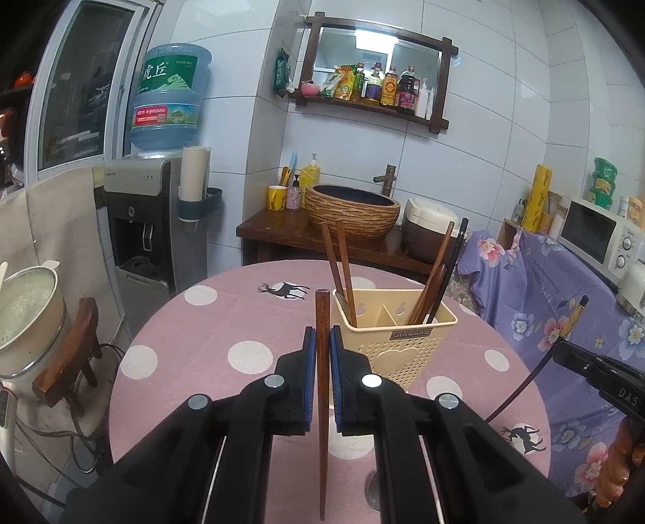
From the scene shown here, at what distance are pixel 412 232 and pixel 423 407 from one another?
31.40 inches

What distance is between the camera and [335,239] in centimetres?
87.5

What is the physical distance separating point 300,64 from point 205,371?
131.0 cm

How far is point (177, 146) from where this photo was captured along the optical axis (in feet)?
2.145

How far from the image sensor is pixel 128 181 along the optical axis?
1.858ft

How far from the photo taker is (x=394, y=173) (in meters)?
1.126

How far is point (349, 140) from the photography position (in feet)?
3.544

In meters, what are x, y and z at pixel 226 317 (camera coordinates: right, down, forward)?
(-0.177, 0.086, 0.427)

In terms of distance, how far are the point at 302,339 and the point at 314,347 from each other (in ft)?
1.062

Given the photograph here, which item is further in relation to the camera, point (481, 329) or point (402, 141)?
point (402, 141)

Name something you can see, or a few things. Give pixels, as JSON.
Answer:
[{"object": "brown wooden chopstick", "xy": [321, 363]}]

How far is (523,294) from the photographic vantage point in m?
0.819

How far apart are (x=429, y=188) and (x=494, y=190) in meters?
0.401

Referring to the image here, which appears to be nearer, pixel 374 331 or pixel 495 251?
pixel 374 331

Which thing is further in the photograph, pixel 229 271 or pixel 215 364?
pixel 229 271

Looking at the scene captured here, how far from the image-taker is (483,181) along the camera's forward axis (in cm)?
106.0

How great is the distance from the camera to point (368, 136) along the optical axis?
3.474 feet

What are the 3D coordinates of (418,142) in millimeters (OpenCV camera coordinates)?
(469, -631, 1038)
